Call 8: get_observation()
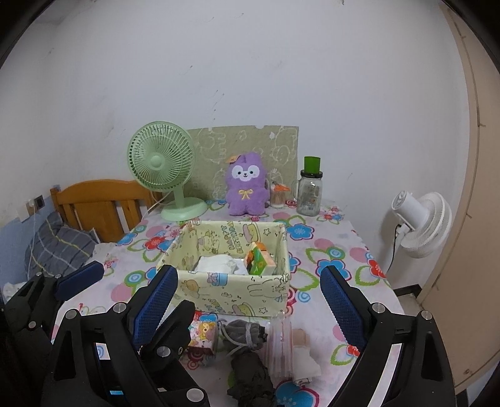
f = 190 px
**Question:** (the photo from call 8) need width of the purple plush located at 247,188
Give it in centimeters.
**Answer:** 12.9cm.

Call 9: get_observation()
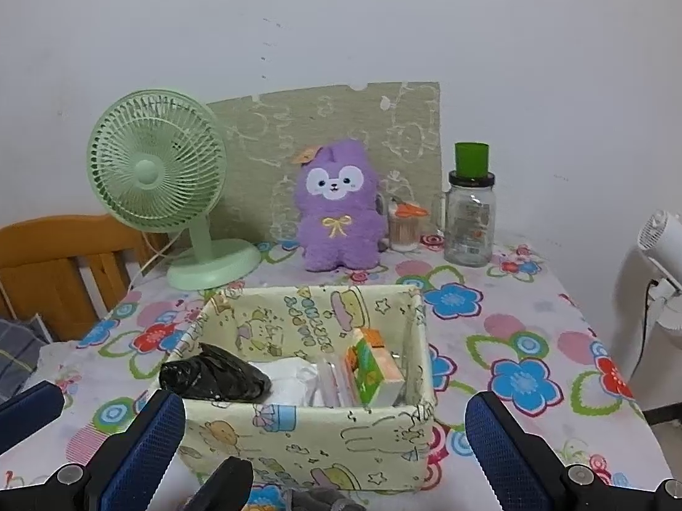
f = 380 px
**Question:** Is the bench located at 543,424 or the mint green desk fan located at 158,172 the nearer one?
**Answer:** The bench.

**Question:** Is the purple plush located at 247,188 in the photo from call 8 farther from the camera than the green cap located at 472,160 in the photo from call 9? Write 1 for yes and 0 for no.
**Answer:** 1

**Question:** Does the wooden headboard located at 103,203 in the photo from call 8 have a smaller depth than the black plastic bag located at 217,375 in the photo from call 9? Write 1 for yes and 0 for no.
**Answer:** 0

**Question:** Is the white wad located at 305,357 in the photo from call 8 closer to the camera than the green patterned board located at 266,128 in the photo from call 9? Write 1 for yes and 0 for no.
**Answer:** 1

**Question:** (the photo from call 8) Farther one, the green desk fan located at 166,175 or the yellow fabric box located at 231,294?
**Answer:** The green desk fan.

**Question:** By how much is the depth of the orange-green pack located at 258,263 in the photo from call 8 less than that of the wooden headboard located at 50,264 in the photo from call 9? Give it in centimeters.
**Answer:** 46.8cm.

